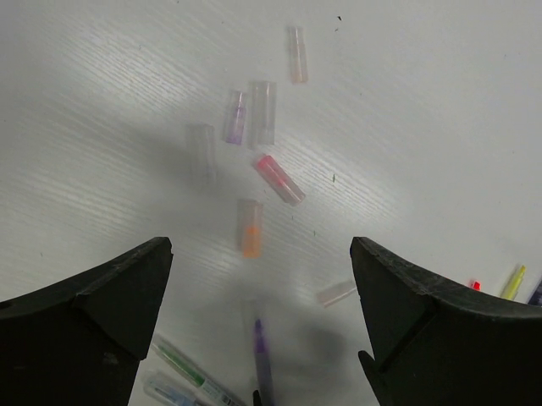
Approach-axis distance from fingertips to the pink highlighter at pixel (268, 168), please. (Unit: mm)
82
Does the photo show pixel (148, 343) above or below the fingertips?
Below
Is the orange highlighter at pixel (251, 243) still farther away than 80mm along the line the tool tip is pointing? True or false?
False
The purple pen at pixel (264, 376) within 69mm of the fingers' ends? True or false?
False
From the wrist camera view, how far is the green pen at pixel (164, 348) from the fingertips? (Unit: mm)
144
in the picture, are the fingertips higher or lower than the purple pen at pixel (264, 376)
Higher
